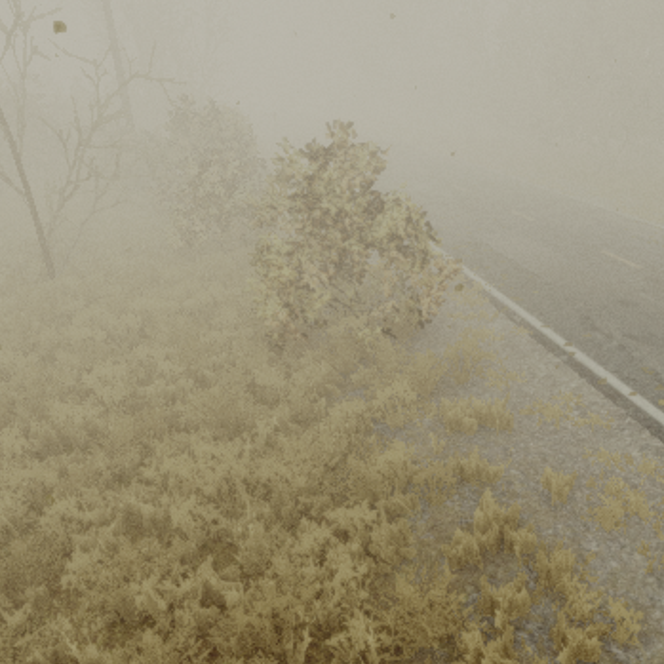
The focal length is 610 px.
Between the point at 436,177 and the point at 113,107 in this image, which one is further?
the point at 113,107

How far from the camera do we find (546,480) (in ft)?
20.5

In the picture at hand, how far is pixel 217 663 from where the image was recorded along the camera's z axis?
4.86 meters

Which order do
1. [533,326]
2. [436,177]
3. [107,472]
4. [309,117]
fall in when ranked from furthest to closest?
[309,117], [436,177], [533,326], [107,472]

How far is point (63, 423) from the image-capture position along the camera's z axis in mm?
7902

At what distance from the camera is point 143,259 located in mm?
14767

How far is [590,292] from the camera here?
37.4 ft

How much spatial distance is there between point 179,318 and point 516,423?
5574 mm

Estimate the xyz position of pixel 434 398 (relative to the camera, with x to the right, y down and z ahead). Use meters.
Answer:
(1.46, 0.93, 8.29)

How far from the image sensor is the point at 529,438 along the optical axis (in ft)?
23.6

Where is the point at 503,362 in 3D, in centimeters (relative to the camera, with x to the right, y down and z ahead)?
(272, 48, 923)

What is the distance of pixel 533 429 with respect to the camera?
7398mm

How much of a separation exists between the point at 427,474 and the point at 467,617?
154 cm

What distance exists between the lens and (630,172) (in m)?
25.3

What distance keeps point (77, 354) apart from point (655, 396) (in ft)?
27.8

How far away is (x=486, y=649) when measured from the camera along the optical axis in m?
4.27

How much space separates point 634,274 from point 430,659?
10193mm

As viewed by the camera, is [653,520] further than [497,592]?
Yes

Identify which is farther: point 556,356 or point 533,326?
point 533,326

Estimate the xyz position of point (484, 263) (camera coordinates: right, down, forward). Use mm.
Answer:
(3532, -1554, 13614)

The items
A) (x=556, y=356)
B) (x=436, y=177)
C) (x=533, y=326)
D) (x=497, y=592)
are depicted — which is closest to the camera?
(x=497, y=592)
